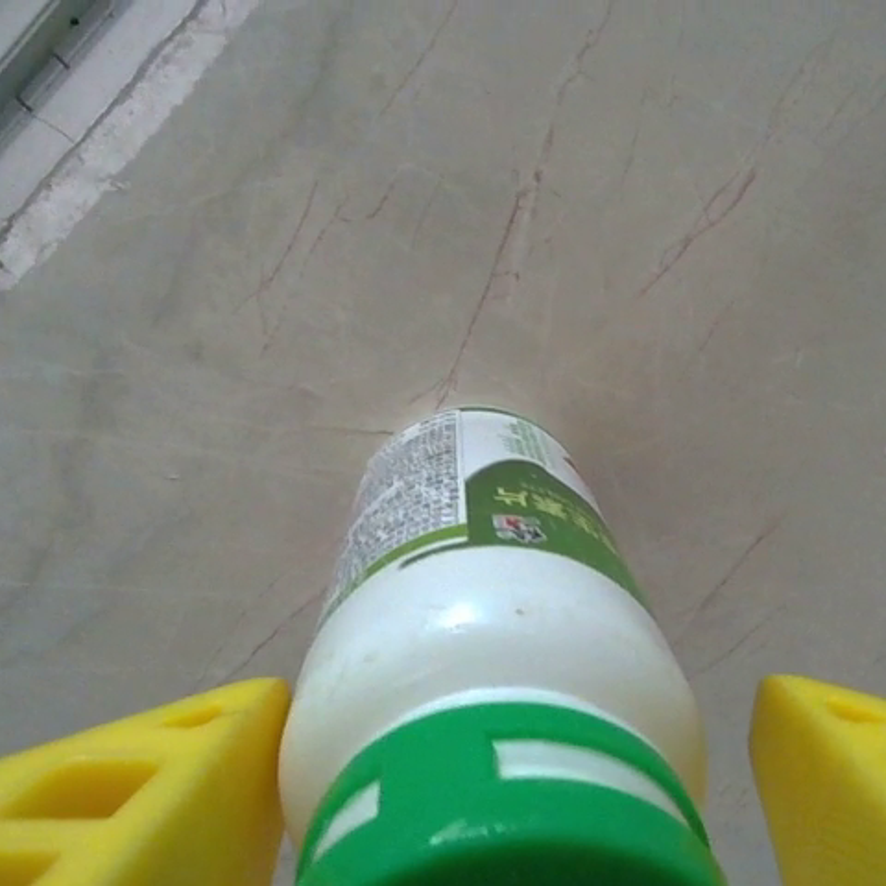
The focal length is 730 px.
Check the distance from my fingertips to the green cap at pixel (499, 813). About 3.9 cm from the green cap at pixel (499, 813).
